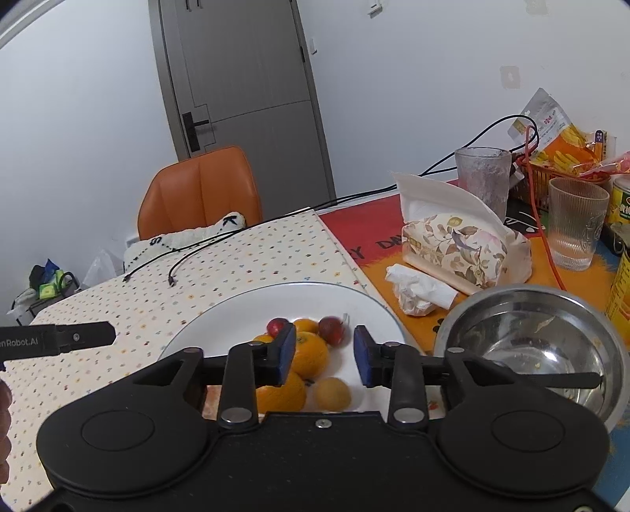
Order the white plate located at (236, 307) and the steel bowl located at (532, 342) by distance to the camera: which is closest? -> the steel bowl
Which sits further from the lens, the crumpled tissue located at (417, 291) or the yellowish fruit located at (332, 394)? -> the crumpled tissue
Depth estimate for the floral tissue pack located at (457, 240), please. No need to be exact. -> around 27 cm
What distance is the point at (152, 210) from the camera at? No need to be exact. -> around 88 cm
Camera distance of the point at (251, 92)? No need to be exact. -> around 148 cm
Tell me how far into the scene the point at (262, 195) sits, measured from the camera. No need to be exact. -> around 175 cm
the point at (358, 137) further from lens than the point at (530, 224) -> yes
